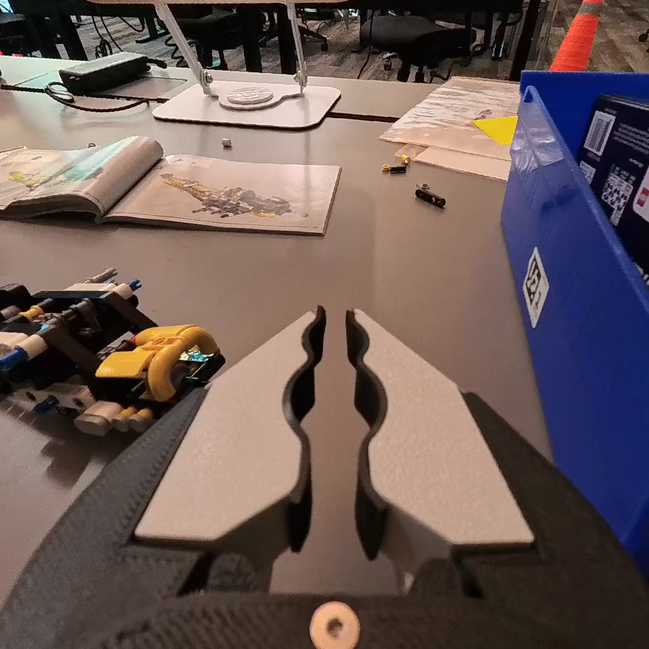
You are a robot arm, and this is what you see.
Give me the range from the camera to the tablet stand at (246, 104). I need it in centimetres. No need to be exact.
roughly 55 cm
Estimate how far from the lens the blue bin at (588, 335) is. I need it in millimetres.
roughly 151 mm
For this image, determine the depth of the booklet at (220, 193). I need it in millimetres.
roughly 384 mm
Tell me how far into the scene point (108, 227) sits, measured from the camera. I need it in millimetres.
roughly 357 mm
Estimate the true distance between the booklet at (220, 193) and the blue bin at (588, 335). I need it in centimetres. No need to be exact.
roughly 33 cm
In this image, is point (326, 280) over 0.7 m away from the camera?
no
